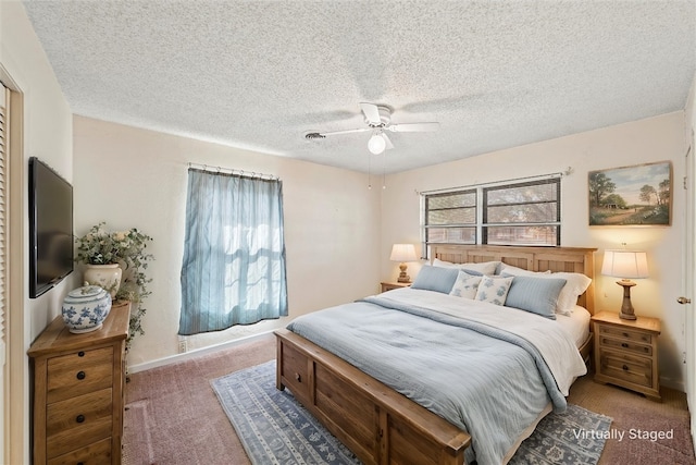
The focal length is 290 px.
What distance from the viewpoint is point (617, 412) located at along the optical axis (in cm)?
223

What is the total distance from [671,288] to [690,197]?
92cm

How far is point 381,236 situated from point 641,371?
3.60 meters

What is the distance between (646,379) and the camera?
240 centimetres

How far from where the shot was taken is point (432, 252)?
4348 mm

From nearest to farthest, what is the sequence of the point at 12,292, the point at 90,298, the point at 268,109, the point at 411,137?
the point at 12,292 → the point at 90,298 → the point at 268,109 → the point at 411,137

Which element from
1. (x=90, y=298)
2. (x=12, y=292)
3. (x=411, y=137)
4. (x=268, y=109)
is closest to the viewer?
(x=12, y=292)

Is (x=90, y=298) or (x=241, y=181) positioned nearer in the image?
(x=90, y=298)

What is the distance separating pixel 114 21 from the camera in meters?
1.46

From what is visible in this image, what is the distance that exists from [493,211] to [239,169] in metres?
3.32

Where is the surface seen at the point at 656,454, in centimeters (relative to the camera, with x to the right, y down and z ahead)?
(192, 138, 181)

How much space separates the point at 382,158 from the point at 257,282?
2.38 meters

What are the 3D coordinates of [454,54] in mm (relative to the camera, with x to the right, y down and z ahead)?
(623, -1042, 1705)

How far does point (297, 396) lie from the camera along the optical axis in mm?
2383

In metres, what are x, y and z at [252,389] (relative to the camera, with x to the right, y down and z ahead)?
(-0.86, 1.41, 2.62)

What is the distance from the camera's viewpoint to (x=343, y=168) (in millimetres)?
4652

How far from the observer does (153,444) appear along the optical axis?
196 centimetres

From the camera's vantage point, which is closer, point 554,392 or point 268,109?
point 554,392

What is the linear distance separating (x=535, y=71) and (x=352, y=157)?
2.42 meters

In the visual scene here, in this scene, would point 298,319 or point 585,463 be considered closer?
point 585,463

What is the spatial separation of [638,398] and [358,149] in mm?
3545

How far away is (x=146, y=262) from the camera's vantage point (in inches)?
116

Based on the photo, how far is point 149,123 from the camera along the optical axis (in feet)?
9.17
